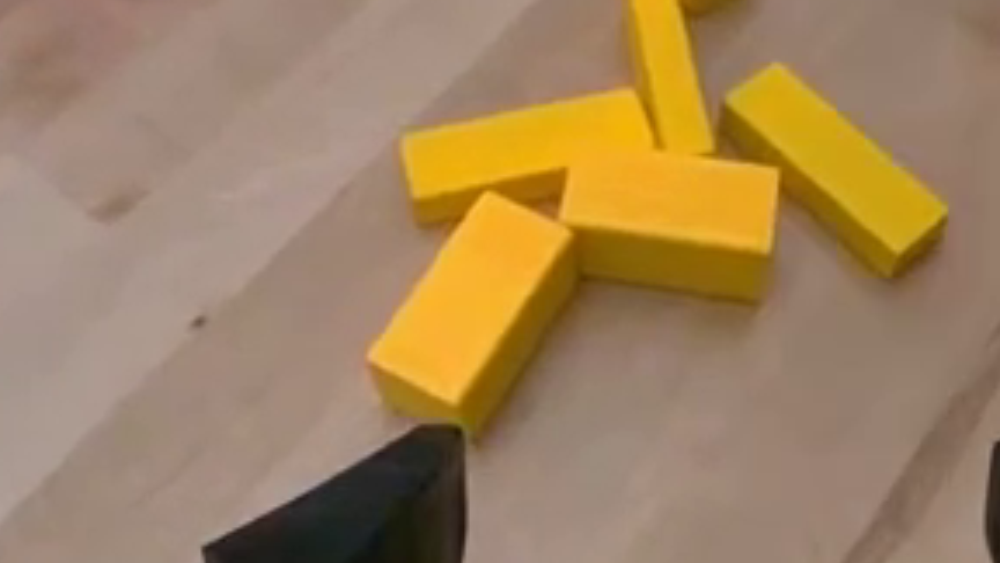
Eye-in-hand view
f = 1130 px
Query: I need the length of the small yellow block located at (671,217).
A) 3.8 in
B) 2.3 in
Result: B
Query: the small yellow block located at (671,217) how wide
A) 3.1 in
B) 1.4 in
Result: B
